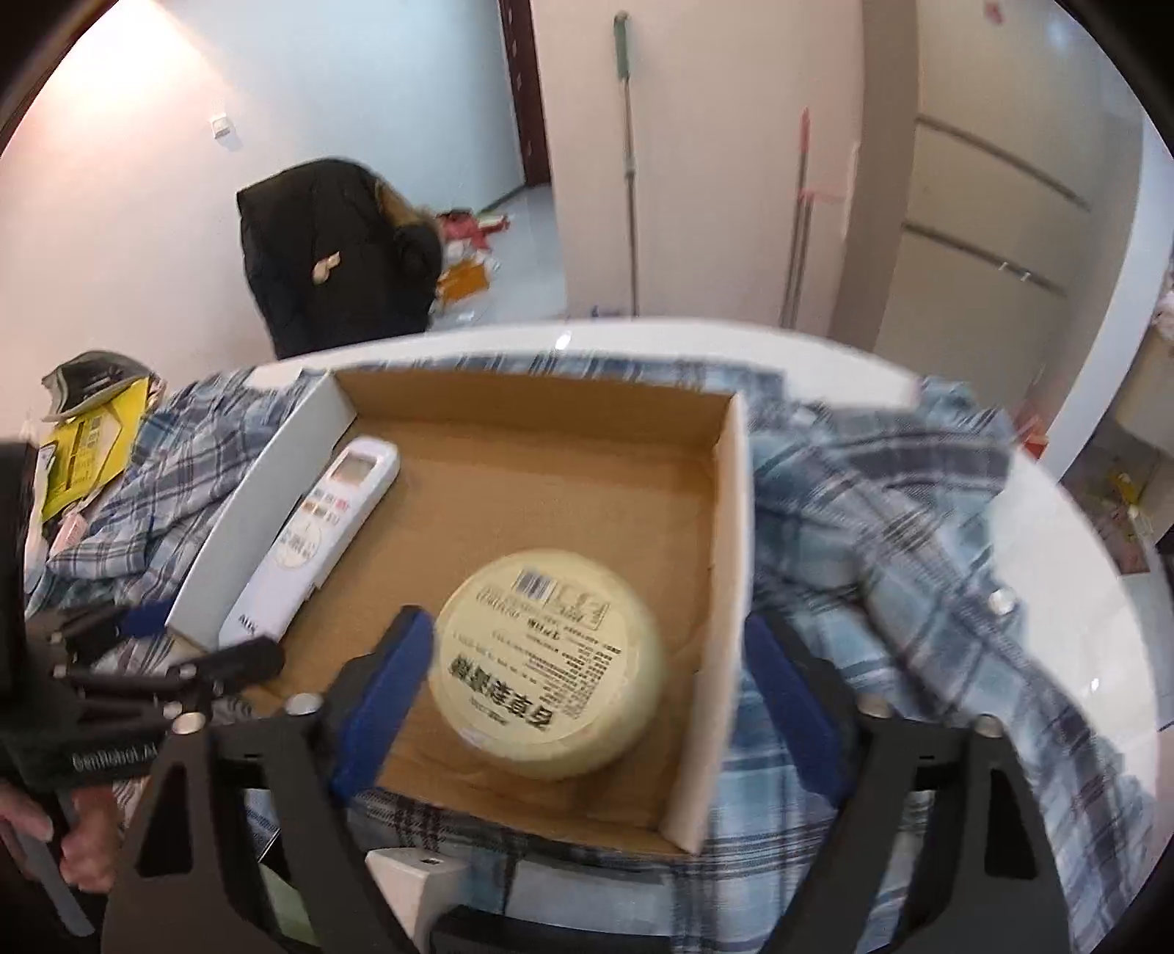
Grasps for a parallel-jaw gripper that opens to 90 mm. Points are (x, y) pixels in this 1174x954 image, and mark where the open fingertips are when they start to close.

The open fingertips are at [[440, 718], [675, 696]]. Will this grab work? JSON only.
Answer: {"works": true}

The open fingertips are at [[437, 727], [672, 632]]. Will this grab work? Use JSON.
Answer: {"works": true}

